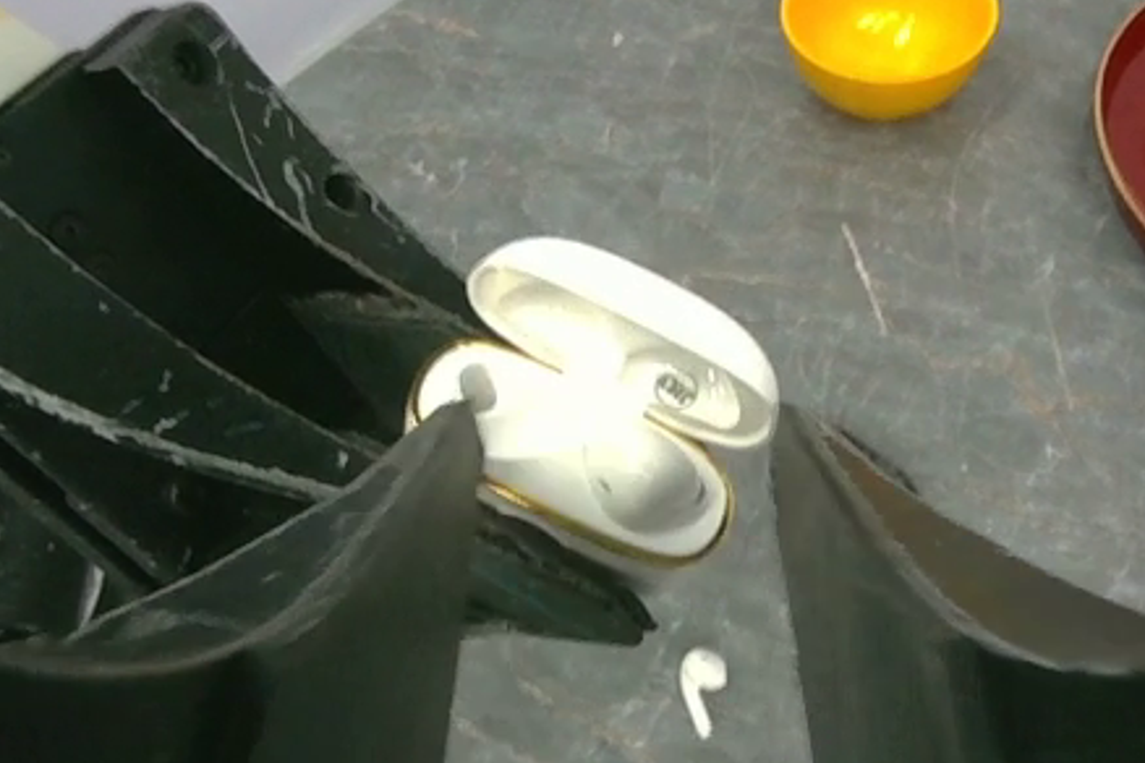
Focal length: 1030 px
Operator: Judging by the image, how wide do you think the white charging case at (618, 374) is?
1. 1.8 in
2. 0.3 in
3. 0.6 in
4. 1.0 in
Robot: 1
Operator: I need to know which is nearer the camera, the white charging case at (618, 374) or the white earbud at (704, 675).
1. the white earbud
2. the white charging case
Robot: 2
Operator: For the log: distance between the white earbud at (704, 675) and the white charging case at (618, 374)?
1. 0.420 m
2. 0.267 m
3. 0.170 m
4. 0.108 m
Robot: 2
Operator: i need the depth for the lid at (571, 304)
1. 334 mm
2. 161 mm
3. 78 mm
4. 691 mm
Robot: 2
